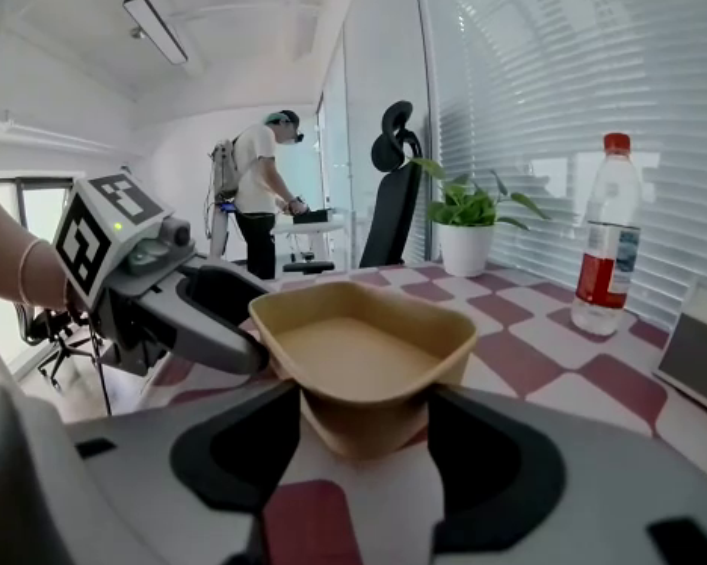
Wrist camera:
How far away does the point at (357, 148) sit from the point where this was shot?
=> 1385 millimeters.
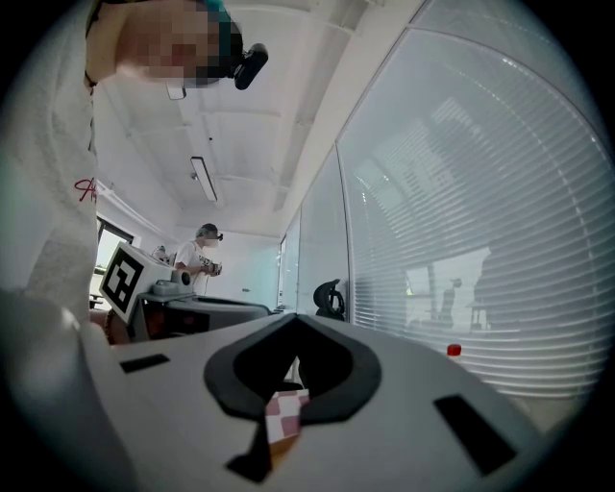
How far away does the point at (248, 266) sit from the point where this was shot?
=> 3529 millimeters.
